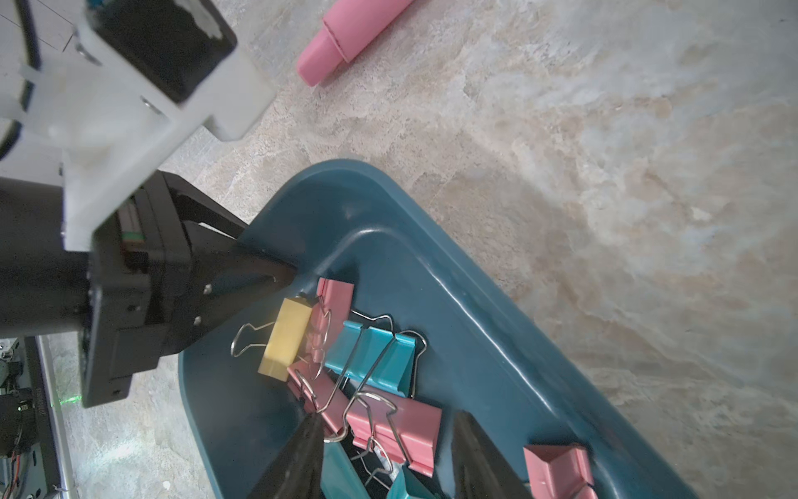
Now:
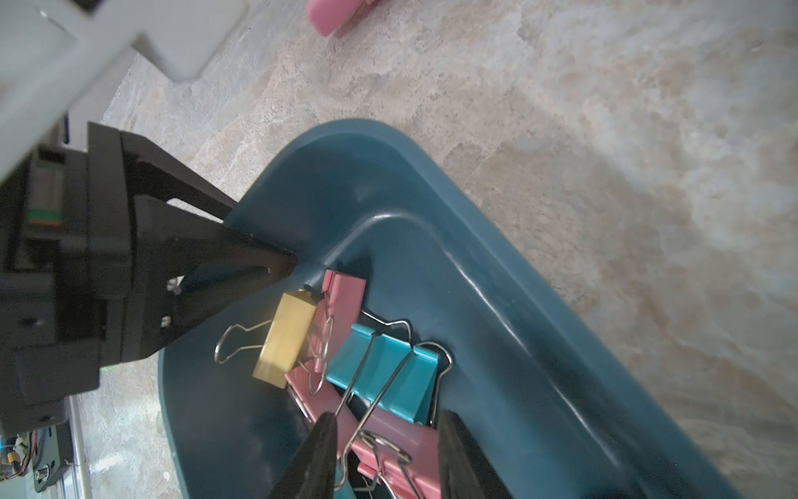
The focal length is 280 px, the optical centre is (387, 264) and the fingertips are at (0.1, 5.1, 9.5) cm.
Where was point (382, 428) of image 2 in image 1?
[371, 400]
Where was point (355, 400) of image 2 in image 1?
[348, 382]
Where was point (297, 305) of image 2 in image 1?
[296, 308]
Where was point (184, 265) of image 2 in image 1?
[217, 274]
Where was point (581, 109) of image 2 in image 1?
[511, 147]
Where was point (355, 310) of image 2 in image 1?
[346, 309]
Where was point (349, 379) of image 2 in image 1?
[343, 364]
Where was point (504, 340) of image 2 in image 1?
[465, 323]
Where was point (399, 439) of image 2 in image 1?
[385, 407]
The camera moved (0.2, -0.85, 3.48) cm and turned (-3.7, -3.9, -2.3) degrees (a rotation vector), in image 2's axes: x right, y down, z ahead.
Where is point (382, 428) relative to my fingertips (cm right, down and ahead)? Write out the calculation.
In image 1: (371, 400)
Lens distortion: small
With the camera's turn undone = (371, 400) rotated by (3.7, 3.9, 2.3) degrees = (385, 378)
Disparity in y = 378 - 428 = -50 px
Pixels from centre = 378 - 264 = 114 px
Depth = (focal length · move down - pixels from centre · move ahead) / disparity = (280 · (-0.85) - 114 · 3.48) / (-50) = (-238 - 396.72) / (-50) = -634.72 / (-50) = 12.7 cm
Right of the camera ≈ -0.2 cm
Down from the camera ≈ 6.9 cm
From the fingertips = (right, down, depth) - fingertips = (-0.2, 6.9, 12.7) - (0.1, 5.1, 9.5) = (-0.3, 1.8, 3.2) cm
Is that point where the fingertips would close? no
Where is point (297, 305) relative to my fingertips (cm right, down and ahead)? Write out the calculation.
In image 1: (296, 308)
Lens distortion: small
With the camera's turn undone = (296, 308) rotated by (3.7, 3.9, 2.3) degrees = (316, 286)
Disparity in x = 316 - 297 = 19 px
Pixels from centre = 316 - 387 = -71 px
Depth = (focal length · move right - pixels from centre · move ahead) / disparity = (280 · 0.2 - (-71) · 3.48) / 19 = (56 - (-247.08)) / 19 = 303.08 / 19 = 16.0 cm
Right of the camera = (x - centre x) · depth / focal length = (297 - 387) · 16.0 / 280 = -5.1 cm
Down from the camera = (y - centre y) · depth / focal length = (305 - 264) · 16.0 / 280 = 2.3 cm
From the fingertips = (right, down, depth) - fingertips = (-5.1, 2.3, 16.0) - (0.1, 5.1, 9.5) = (-5.2, -2.8, 6.5) cm
Is that point where the fingertips would close? no
